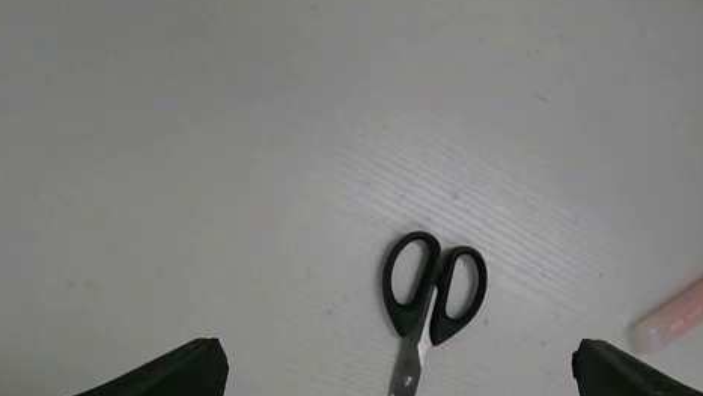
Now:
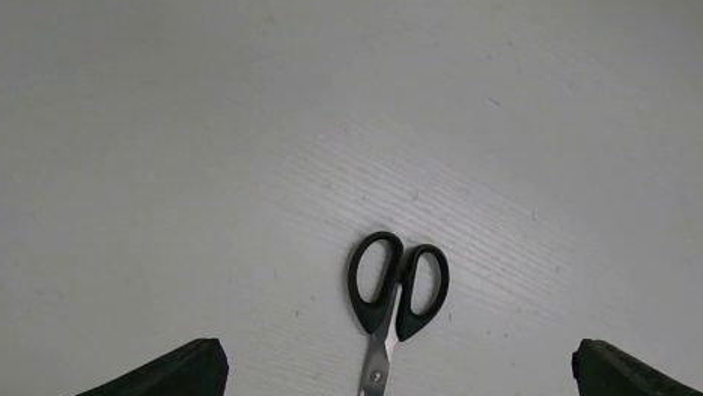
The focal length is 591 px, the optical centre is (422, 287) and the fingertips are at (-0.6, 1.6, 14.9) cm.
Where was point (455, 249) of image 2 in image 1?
[494, 251]
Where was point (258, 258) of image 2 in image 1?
[291, 255]
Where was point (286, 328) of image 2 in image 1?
[317, 328]
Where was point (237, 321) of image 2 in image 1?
[268, 319]
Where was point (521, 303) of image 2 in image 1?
[560, 310]
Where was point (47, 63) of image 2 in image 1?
[84, 50]
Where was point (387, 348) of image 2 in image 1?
[420, 352]
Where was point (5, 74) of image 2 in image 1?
[41, 60]
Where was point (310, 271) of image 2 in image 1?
[344, 270]
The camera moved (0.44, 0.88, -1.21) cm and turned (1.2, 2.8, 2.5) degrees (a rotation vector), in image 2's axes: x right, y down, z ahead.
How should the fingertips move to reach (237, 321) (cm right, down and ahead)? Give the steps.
Same point in image 1: (268, 319)
Lens distortion: small
Without the rotation = (268, 319) rotated by (-1.2, -2.8, -2.5) degrees = (238, 339)
Parallax in y = 339 - 321 = 18 px
Pixels from centre = 339 - 287 = 52 px
Depth = (focal length × move down - pixels from centre × move ahead) / parallax = (591 × 0.88 - 52 × (-1.21)) / 18 = (520.08 - (-62.92)) / 18 = 583 / 18 = 32.4 cm
Right of the camera = (x - centre x) × depth / focal length = (237 - 422) × 32.4 / 591 = -10.1 cm
Down from the camera = (y - centre y) × depth / focal length = (321 - 287) × 32.4 / 591 = 1.9 cm
From the fingertips = (right, down, depth) - fingertips = (-10.1, 1.9, 32.4) - (-0.6, 1.6, 14.9) = (-9.5, 0.3, 17.5) cm
Would closing now pinch that exact spot? no
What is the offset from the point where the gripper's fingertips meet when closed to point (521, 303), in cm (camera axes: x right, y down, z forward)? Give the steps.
Same point in image 1: (560, 310)
Lens distortion: small
Without the rotation = (560, 310) rotated by (-1.2, -2.8, -2.5) degrees = (531, 317)
Parallax in y = 317 - 303 = 14 px
Pixels from centre = 317 - 287 = 30 px
Depth = (focal length × move down - pixels from centre × move ahead) / parallax = (591 × 0.88 - 30 × (-1.21)) / 14 = (520.08 - (-36.3)) / 14 = 556.38 / 14 = 39.7 cm
Right of the camera = (x - centre x) × depth / focal length = (521 - 422) × 39.7 / 591 = 6.7 cm
Down from the camera = (y - centre y) × depth / focal length = (303 - 287) × 39.7 / 591 = 1.1 cm
From the fingertips = (right, down, depth) - fingertips = (6.7, 1.1, 39.7) - (-0.6, 1.6, 14.9) = (7.3, -0.5, 24.8) cm
Would closing now pinch that exact spot? no
